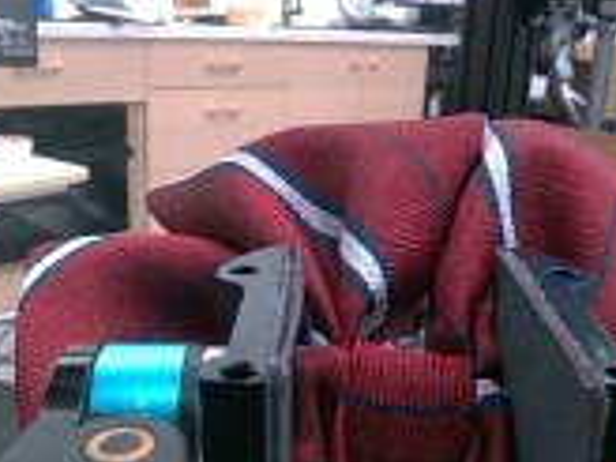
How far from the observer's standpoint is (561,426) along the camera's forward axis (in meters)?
0.08

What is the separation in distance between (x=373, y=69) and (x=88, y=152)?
126.3cm

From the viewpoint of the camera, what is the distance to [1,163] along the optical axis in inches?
58.50

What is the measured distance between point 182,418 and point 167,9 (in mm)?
2960

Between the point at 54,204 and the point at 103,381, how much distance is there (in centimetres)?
271.4

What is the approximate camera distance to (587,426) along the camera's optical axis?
72mm

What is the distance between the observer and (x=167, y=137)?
2.76 meters

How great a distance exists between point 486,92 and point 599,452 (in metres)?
1.14

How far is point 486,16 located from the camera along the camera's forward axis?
1.14 m

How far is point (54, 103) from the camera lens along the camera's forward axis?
8.129 feet

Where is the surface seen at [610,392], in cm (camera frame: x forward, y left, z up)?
(7.1, -2.7, -1.4)

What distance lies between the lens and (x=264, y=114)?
118.35 inches

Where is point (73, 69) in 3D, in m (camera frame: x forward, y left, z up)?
(2.487, 0.706, 0.484)

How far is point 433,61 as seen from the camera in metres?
3.58

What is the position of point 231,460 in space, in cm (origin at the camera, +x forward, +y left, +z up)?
(7.6, 0.7, -2.2)

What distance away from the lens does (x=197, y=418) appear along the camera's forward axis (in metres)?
0.08
